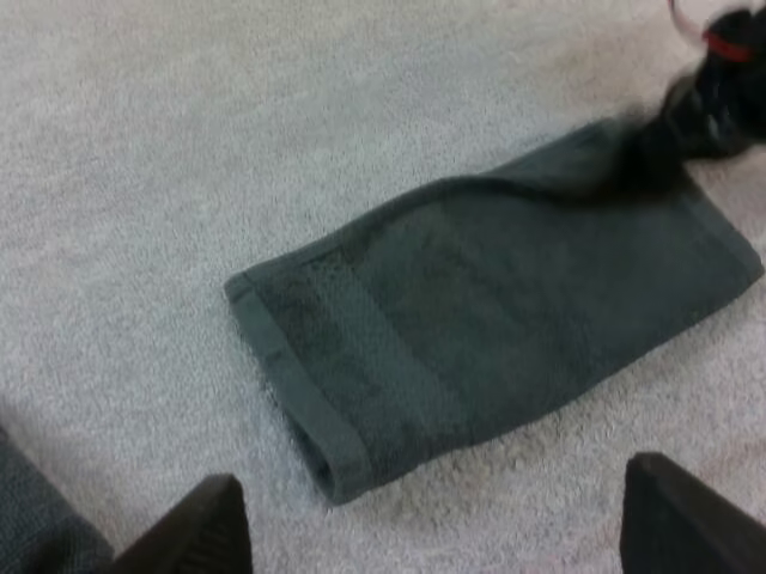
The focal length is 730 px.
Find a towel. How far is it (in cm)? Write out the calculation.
Position in the image: (463, 310)
Endpoints: (445, 180), (554, 409)
Size in the image = sqrt((554 - 445)^2 + (409 - 180)^2) = 254 px
Real size ≈ 14.9 cm
Depth = focal length * real size / size in the image = 730 * 14.9 / 254 = 42.8 cm
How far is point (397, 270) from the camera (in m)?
0.402
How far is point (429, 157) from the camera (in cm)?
45.6
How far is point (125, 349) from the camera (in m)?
0.362
